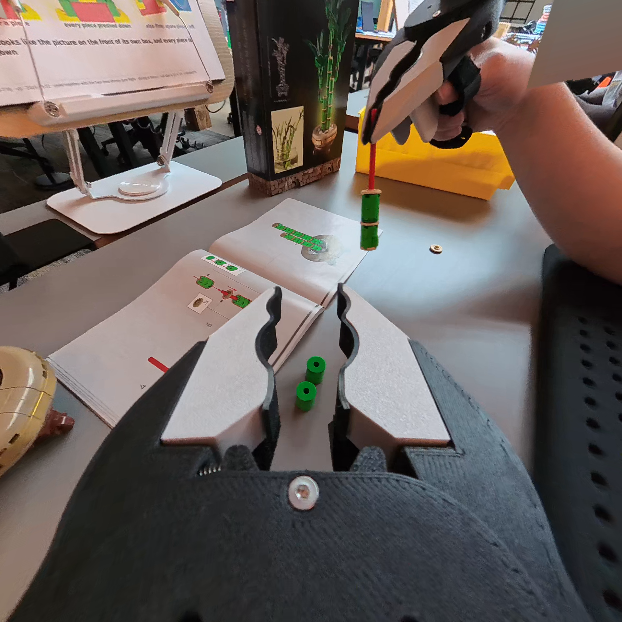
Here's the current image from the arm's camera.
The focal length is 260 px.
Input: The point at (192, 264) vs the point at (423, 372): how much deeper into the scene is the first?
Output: approximately 22.5 cm
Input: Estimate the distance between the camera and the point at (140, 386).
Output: approximately 21.9 cm
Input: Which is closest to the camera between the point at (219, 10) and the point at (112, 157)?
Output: the point at (219, 10)
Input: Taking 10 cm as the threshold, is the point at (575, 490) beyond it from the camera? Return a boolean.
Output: true
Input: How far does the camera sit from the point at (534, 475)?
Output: approximately 19.1 cm
